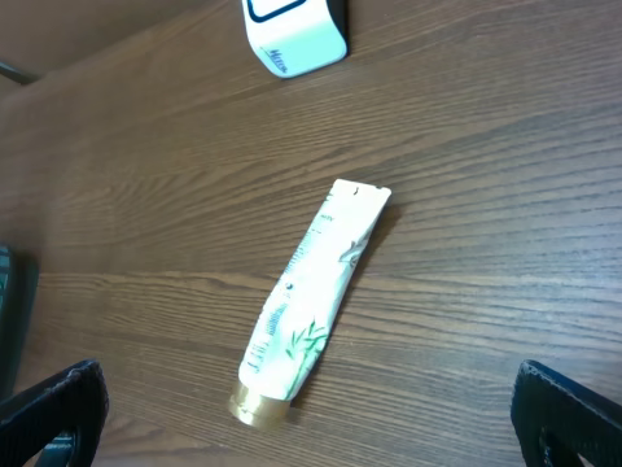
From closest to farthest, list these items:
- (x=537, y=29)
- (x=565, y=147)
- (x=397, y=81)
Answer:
1. (x=565, y=147)
2. (x=537, y=29)
3. (x=397, y=81)

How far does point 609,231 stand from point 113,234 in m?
0.540

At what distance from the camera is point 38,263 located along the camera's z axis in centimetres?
64.5

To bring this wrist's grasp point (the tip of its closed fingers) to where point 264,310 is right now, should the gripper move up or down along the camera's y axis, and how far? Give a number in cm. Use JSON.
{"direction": "down", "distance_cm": 2.6}

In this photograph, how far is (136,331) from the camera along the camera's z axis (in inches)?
19.23

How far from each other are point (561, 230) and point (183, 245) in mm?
372

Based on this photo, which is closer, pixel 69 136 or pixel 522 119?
pixel 522 119

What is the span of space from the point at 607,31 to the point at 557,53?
0.032m

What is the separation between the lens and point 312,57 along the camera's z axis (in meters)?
0.417

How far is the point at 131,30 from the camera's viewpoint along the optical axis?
0.668m

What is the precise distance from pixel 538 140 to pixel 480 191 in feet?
0.176

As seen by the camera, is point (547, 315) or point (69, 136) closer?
point (547, 315)

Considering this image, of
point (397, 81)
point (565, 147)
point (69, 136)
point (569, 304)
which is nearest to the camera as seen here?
point (569, 304)

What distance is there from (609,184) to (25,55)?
0.974 metres

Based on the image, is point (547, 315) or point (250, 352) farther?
point (250, 352)

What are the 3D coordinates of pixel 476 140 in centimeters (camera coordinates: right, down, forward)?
(13.0, -7.3, 33.1)

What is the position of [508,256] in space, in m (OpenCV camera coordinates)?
(0.141, 0.016, 0.299)

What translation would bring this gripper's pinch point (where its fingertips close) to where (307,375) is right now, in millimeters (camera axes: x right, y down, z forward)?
(-2, 82, 250)

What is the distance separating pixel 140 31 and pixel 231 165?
0.342 metres

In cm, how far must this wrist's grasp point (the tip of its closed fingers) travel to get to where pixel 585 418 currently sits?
5.3

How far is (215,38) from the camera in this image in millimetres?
536

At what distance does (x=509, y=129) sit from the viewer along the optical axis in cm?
31.9

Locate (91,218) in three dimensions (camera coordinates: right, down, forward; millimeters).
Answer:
(-314, -21, 595)

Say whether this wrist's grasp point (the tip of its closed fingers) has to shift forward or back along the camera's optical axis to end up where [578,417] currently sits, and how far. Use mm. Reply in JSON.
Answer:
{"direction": "back", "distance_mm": 22}

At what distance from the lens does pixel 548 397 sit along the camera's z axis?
0.267 feet

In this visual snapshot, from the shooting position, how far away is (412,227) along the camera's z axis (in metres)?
0.341

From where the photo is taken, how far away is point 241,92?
0.487 meters
